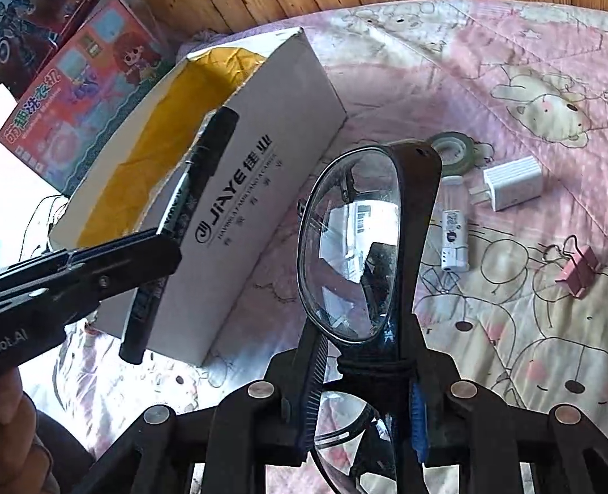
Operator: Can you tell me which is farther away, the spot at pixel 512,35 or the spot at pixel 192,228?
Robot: The spot at pixel 512,35
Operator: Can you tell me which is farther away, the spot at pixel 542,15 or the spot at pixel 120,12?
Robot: The spot at pixel 120,12
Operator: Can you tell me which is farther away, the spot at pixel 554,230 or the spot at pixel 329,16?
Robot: The spot at pixel 329,16
